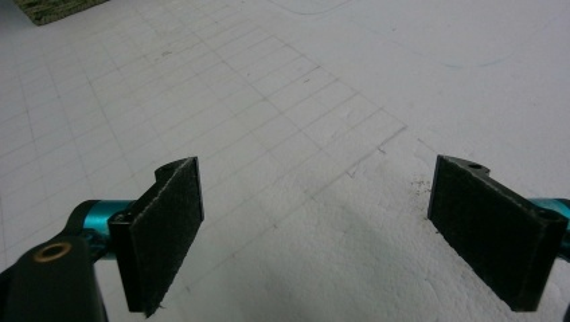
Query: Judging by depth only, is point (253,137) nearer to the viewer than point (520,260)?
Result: No
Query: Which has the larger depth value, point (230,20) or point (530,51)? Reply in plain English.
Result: Point (230,20), by depth.
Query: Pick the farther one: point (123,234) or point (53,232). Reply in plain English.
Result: Point (53,232) is the farther one.
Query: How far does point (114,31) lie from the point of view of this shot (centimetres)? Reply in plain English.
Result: Roughly 28.2 cm from the viewpoint.
